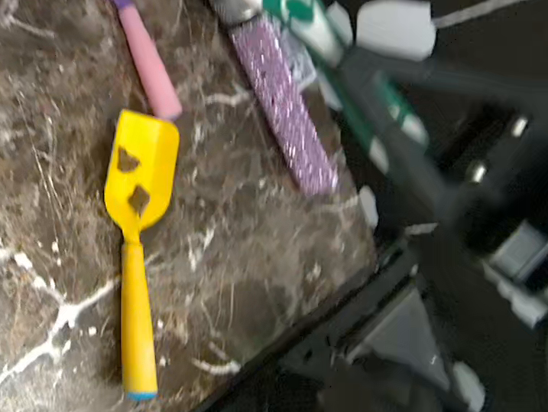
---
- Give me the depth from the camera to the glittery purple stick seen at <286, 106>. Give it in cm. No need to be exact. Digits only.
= 56
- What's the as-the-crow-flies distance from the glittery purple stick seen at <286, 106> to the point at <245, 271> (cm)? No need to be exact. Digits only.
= 16
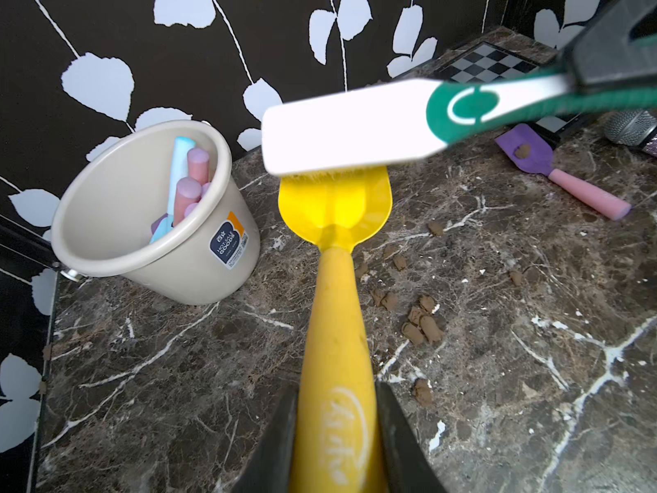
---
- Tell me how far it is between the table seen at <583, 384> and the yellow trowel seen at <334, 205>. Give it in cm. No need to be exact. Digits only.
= 35
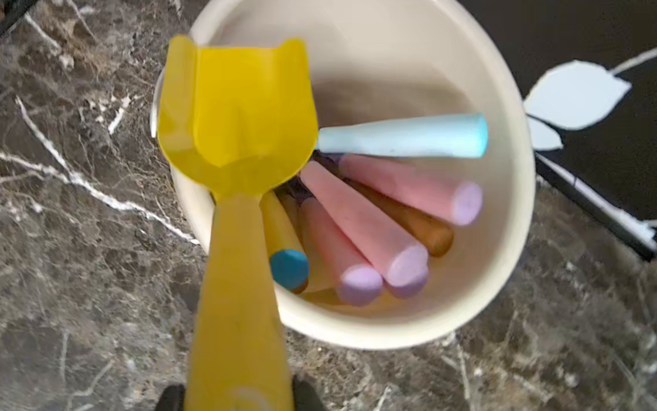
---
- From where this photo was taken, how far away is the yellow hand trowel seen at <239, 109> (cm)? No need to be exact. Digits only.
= 17
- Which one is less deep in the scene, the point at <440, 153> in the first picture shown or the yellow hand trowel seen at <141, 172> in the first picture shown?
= point at <440, 153> in the first picture shown
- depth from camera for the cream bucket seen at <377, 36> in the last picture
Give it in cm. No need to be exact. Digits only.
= 29
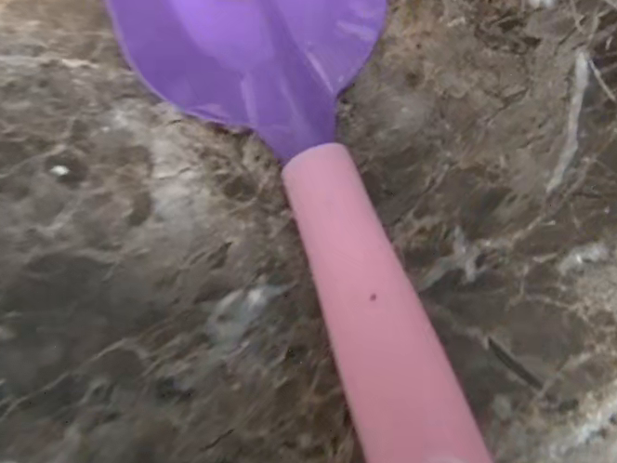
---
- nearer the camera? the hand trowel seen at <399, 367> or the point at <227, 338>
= hand trowel seen at <399, 367>
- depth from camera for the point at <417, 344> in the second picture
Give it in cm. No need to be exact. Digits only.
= 35
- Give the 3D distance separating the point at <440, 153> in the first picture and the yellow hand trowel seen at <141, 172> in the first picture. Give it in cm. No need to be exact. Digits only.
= 24
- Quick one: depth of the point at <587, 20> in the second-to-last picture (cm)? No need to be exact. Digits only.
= 41
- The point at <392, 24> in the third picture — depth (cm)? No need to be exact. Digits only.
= 28
